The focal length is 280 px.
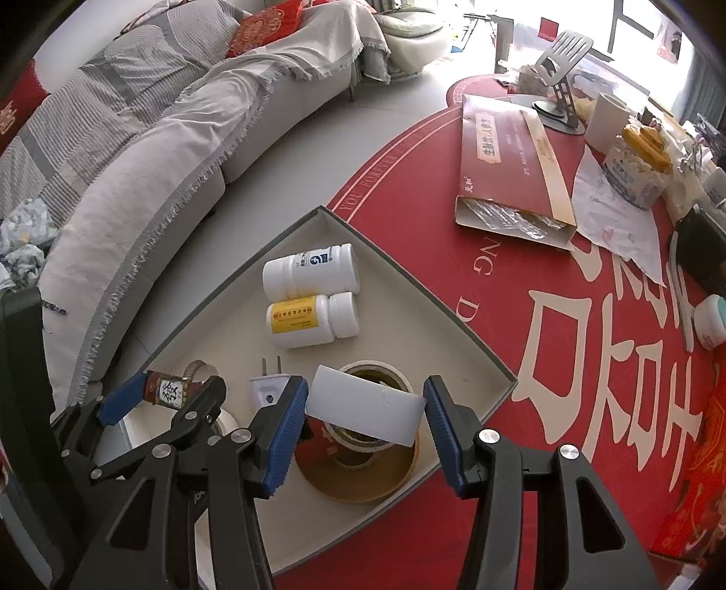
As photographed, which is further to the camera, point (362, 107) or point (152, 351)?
point (362, 107)

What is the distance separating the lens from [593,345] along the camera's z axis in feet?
0.58

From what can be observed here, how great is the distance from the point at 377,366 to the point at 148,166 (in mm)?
757

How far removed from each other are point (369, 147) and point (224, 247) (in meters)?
0.68

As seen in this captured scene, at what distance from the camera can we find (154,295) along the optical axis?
82.0 cm

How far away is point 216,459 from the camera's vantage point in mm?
61

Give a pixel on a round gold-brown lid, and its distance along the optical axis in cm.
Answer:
[358, 472], 15.8 cm

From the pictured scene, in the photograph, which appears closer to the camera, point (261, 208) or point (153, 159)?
point (153, 159)

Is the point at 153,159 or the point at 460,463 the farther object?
the point at 153,159

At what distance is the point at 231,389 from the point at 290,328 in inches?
3.22

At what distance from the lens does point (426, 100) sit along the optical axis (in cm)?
115.0

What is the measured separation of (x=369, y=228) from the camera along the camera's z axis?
0.824 feet

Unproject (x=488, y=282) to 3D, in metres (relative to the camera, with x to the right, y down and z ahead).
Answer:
(0.100, -0.023, 0.214)

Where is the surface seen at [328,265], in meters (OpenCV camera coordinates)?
(-0.025, -0.031, 0.190)

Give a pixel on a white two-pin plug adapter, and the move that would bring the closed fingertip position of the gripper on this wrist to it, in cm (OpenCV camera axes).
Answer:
(268, 393), offset (-6.8, 2.0, 5.0)

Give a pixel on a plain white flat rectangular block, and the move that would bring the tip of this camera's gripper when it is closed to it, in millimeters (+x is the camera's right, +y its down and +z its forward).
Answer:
(365, 410), offset (-1, 5, -19)

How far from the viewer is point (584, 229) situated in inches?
8.61

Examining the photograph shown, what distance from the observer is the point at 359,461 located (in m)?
0.16

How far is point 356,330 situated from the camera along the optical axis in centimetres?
18.9

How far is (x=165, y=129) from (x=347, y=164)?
67.1 cm

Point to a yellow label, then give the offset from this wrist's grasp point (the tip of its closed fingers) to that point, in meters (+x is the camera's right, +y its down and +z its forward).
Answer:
(313,320), offset (-0.035, -0.030, 0.051)

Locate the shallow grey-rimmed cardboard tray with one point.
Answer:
(458,317)
